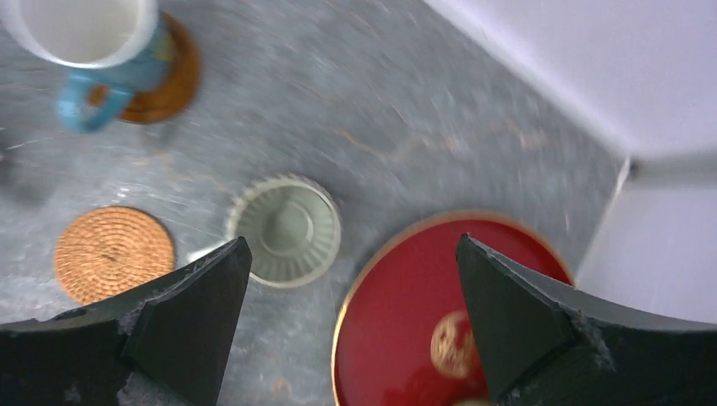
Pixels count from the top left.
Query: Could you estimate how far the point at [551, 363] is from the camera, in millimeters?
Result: 78 mm
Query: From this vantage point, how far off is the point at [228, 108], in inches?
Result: 14.2 in
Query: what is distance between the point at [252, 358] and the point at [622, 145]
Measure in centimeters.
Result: 51.5 cm
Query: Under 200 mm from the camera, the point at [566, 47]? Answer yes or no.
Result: No
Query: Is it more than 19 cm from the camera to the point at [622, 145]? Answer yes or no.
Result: Yes
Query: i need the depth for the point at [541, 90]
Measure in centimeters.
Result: 43.9 cm
